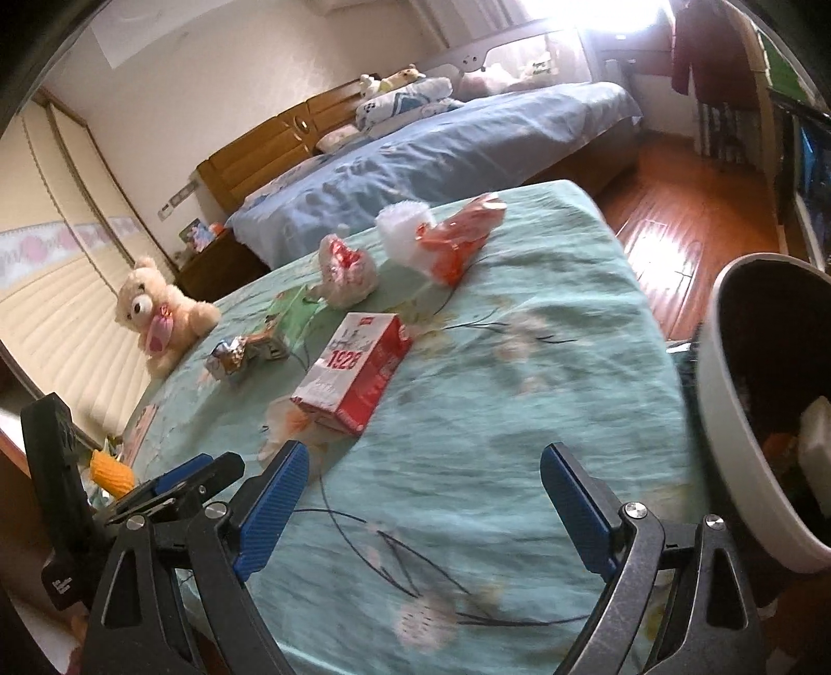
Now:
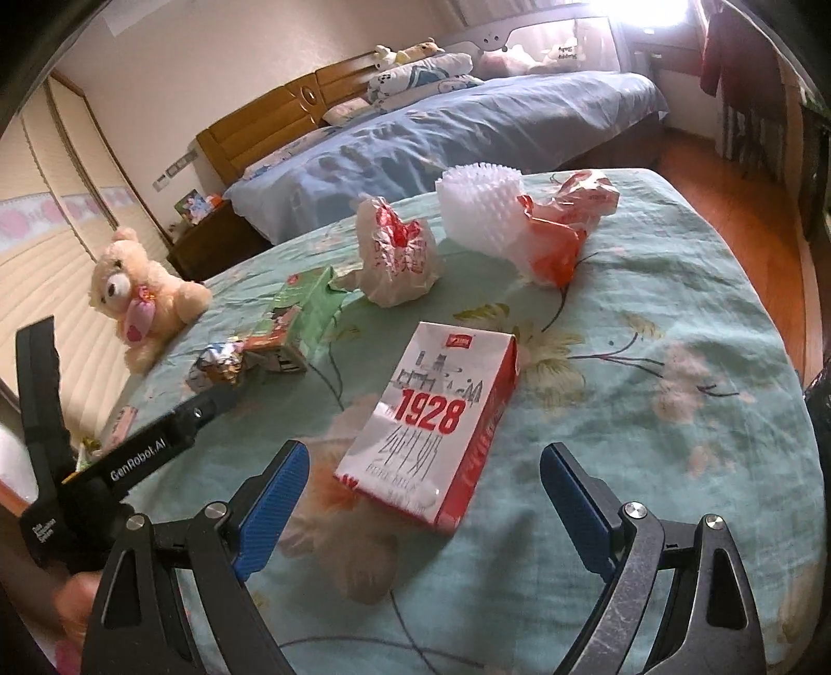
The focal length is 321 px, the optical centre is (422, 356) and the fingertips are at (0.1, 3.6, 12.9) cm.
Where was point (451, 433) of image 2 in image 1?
[351, 369]
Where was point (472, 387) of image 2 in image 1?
[367, 344]
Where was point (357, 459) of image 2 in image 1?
[304, 388]
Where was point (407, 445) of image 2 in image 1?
[330, 378]
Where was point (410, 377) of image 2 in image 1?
[338, 344]
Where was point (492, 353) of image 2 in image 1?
[382, 325]
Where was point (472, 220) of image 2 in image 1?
[397, 244]
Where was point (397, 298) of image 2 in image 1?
[344, 302]
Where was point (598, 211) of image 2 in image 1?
[484, 225]
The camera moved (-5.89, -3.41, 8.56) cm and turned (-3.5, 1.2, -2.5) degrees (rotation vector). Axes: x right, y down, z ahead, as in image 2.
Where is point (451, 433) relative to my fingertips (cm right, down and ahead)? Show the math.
Match in image 1: (351, 369)
Lens distortion: small
Without the rotation = (351, 369) rotated by (3.5, -1.2, 2.5) degrees = (344, 346)
Disparity in x = 344 - 451 = -107 px
Pixels from centre = 344 - 422 = -78 px
Depth = (focal length * move right - pixels from centre * move ahead) / disparity = (321 * (-5.89) - (-78) * 8.56) / (-107) = (-1890.69 - (-667.68)) / (-107) = -1223.01 / (-107) = 11.4 cm
Right of the camera = (x - centre x) * depth / focal length = (451 - 422) * 11.4 / 321 = 1.0 cm
Down from the camera = (y - centre y) * depth / focal length = (433 - 356) * 11.4 / 321 = 2.7 cm
Offset = (right, down, depth) - fingertips = (1.0, 2.7, 11.4) - (0.1, 3.6, 12.9) = (0.9, -0.9, -1.5) cm
Between the fingers? maybe
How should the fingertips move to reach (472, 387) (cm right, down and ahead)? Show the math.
Match in image 1: (367, 344)
Lens distortion: small
Without the rotation = (367, 344) rotated by (3.5, -1.2, 2.5) degrees = (361, 322)
Disparity in x = 361 - 472 = -111 px
Pixels from centre = 361 - 422 = -61 px
Depth = (focal length * move right - pixels from centre * move ahead) / disparity = (321 * (-5.89) - (-61) * 8.56) / (-111) = (-1890.69 - (-522.16)) / (-111) = -1368.53 / (-111) = 12.3 cm
Right of the camera = (x - centre x) * depth / focal length = (472 - 422) * 12.3 / 321 = 1.9 cm
Down from the camera = (y - centre y) * depth / focal length = (387 - 356) * 12.3 / 321 = 1.2 cm
Offset = (right, down, depth) - fingertips = (1.9, 1.2, 12.3) - (0.1, 3.6, 12.9) = (1.8, -2.4, -0.6) cm
Between the fingers? no
